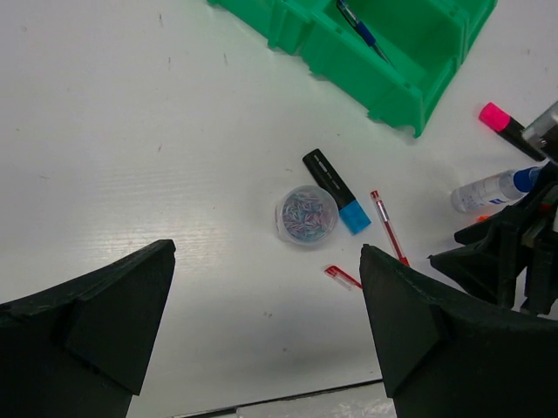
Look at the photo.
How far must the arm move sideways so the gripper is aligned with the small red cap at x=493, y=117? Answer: 282 millimeters to the right
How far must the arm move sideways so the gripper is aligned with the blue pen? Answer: 98 millimeters to the right
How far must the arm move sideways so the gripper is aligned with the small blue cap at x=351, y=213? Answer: 85 millimeters to the right
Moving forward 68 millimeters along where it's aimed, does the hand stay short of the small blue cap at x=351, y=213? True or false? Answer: True
